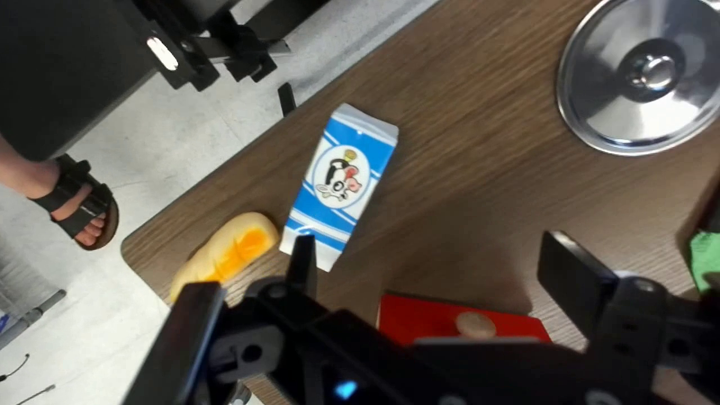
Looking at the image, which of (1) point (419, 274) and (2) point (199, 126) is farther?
(2) point (199, 126)

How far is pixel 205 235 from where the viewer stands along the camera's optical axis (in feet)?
1.026

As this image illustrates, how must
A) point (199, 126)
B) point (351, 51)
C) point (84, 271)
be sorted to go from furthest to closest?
point (84, 271)
point (199, 126)
point (351, 51)

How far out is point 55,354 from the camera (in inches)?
55.42

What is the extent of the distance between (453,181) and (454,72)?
0.229 feet

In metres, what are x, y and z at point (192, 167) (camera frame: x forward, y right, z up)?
(1.122, -0.461, 0.099)

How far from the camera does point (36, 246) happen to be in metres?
1.244

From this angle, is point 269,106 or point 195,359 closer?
point 195,359

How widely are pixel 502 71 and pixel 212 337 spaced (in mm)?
221

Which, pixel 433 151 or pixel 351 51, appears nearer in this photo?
pixel 433 151

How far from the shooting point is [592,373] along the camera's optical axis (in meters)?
0.076

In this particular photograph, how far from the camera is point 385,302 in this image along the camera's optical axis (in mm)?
306

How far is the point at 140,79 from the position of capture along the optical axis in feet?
0.880

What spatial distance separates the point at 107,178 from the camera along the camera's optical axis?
1164 millimetres

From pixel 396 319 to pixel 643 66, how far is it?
215 mm

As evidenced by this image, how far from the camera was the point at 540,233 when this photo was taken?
0.283 metres

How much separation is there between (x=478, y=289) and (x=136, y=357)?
141.0cm

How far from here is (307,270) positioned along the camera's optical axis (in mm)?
131

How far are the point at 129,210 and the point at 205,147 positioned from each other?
1.073 feet

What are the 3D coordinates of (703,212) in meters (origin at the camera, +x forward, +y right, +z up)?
(0.265, 0.219, -0.005)

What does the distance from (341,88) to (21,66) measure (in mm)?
214

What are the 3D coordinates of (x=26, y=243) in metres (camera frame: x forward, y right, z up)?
(1.244, -1.010, -0.117)

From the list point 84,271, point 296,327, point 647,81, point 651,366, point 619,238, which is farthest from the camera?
point 84,271
